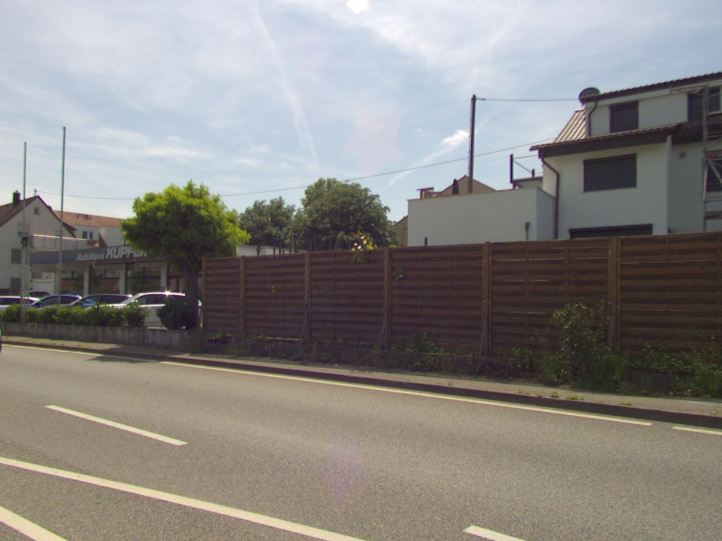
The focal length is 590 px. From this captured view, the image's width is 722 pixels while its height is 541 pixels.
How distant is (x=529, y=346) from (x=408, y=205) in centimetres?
1478

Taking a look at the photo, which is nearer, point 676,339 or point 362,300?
point 676,339

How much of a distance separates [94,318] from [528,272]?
1293 centimetres

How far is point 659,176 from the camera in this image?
2179 centimetres

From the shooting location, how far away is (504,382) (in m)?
8.85

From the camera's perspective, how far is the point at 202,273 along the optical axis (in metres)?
13.7

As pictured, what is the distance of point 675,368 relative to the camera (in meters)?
8.41

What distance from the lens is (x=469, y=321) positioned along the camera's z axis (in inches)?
397

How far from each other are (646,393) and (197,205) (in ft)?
35.4

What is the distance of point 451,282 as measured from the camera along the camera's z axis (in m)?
10.3

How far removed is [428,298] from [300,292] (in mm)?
2871

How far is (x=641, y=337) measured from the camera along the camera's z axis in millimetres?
8700

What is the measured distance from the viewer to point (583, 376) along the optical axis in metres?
8.76

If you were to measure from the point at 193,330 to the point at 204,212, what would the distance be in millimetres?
3023

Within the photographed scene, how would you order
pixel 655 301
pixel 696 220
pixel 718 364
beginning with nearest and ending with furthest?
pixel 718 364 < pixel 655 301 < pixel 696 220

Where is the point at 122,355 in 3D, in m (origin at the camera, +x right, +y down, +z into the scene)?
(-5.66, 1.96, 13.40)

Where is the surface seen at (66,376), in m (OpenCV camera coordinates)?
(-5.49, 1.91, 10.39)

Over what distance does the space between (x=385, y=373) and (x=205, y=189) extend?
8.53 metres

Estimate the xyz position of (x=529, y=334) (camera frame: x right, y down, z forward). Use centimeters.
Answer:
(259, 96, 954)

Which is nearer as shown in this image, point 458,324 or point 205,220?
point 458,324

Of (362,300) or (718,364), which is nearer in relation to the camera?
(718,364)

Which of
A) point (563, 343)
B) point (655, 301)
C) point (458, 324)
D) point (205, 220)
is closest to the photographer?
point (655, 301)

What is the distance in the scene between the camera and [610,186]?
22.6m
